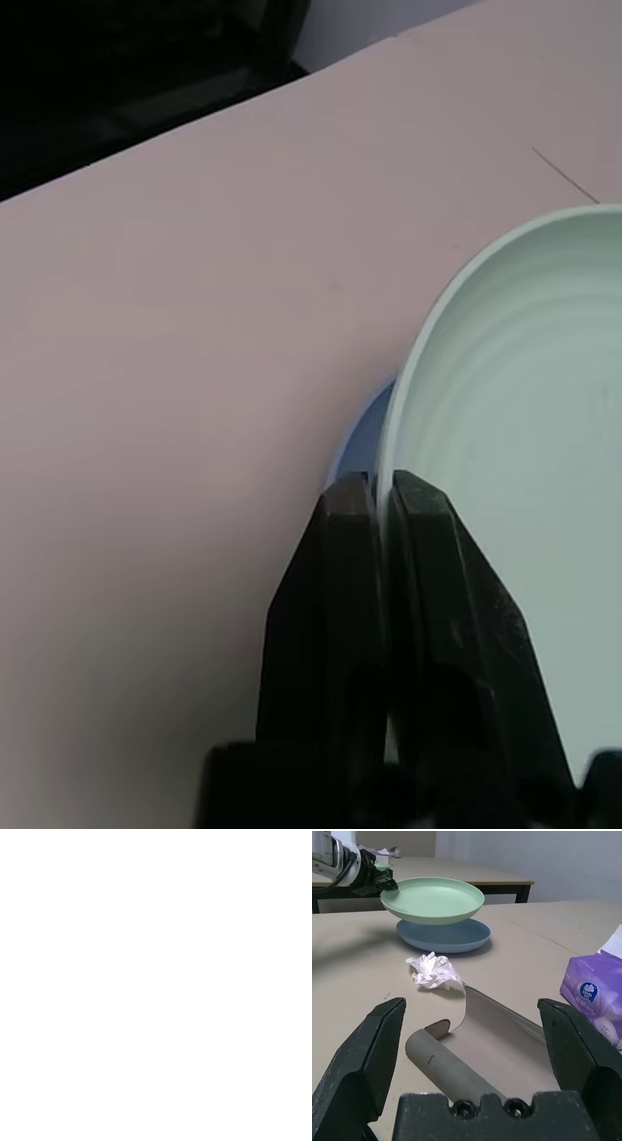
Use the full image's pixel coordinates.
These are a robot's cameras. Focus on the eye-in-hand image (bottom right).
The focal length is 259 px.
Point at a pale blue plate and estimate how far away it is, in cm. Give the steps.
Pixel: (443, 935)
Opposite edges: (400, 937), (490, 935)
Size in the image = sqrt((490 - 400)**2 + (937 - 935)**2) = 90 px
Actual size ~ 18.0 cm
Distance from the camera = focal length * actual size / size in the image = 259 * 18.0 / 90 = 51.8 cm
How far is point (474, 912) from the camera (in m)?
0.480
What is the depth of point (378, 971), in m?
0.407
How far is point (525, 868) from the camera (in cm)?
194.0
